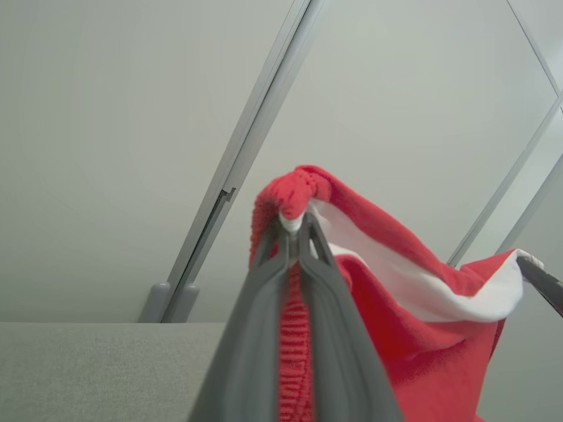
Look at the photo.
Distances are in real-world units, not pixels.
> Point (x=152, y=136) and point (x=145, y=72): distance? A rough figure will do.
Approximately 4 in.
> Point (x=97, y=392) and point (x=44, y=210): distance? A rough figure will do.
Approximately 14 in.
> Point (x=309, y=37) and point (x=504, y=115): distance? A rough figure will do.
Approximately 35 in.
